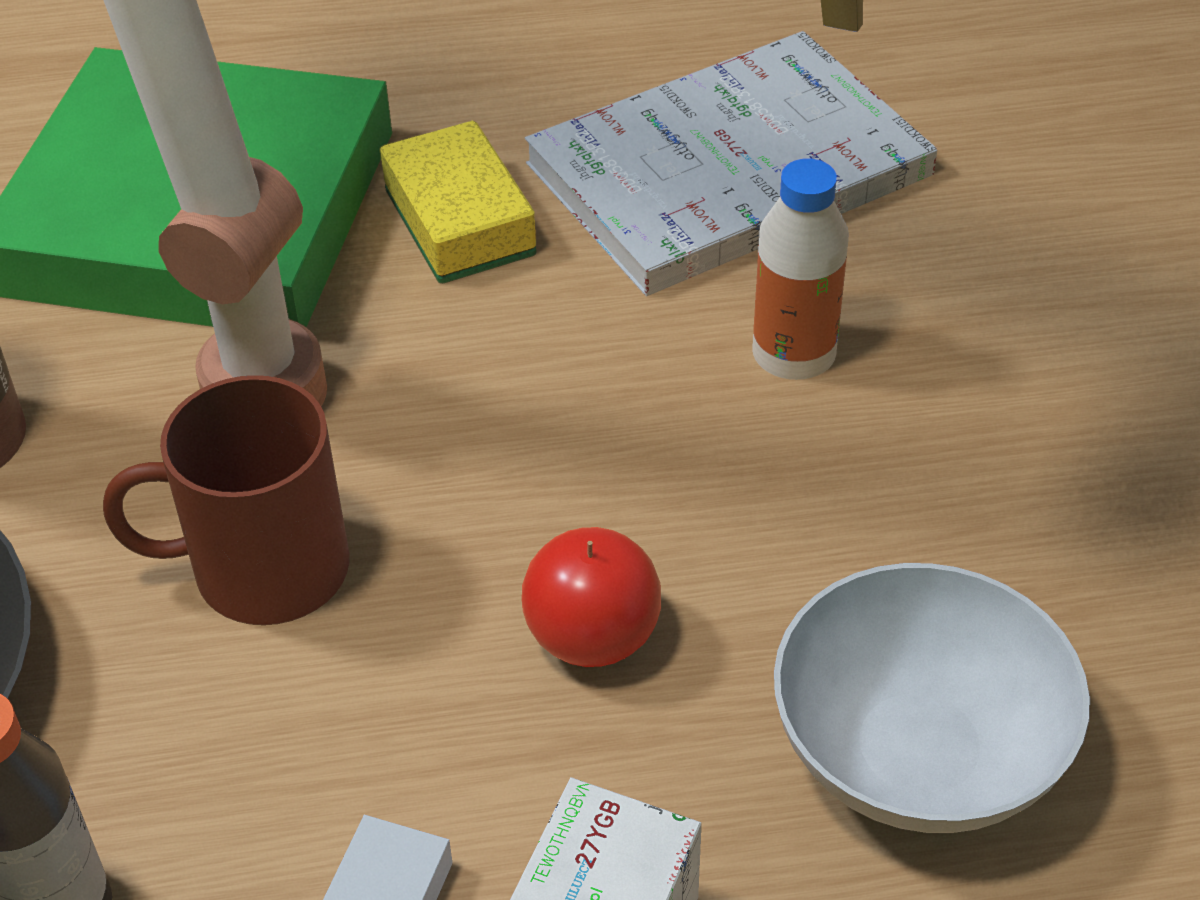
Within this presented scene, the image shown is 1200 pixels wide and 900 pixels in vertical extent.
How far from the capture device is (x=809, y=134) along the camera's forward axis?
1.244 metres

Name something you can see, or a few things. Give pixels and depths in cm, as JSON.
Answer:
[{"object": "bowl", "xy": [930, 696], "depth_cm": 96.9}, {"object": "book", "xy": [722, 157], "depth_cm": 122.9}]

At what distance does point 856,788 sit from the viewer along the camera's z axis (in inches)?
36.51

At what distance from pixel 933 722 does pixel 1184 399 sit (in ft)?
0.923

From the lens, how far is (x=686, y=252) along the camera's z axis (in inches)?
46.04

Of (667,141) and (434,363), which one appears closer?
(434,363)

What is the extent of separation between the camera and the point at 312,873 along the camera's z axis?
911 millimetres

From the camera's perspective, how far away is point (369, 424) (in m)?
1.106

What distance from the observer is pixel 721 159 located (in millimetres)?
1228

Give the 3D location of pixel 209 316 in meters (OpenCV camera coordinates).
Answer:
(-0.234, -0.080, 1.155)

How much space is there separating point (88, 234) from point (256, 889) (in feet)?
1.449

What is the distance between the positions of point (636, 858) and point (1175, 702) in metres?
0.308

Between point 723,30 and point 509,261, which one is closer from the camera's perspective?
point 509,261

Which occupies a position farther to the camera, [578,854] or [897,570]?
[897,570]

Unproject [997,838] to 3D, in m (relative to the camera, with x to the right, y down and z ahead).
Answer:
(0.189, 0.185, 0.918)

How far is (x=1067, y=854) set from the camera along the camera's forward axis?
91.2cm

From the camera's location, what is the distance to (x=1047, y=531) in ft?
3.429

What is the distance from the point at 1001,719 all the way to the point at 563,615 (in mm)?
223
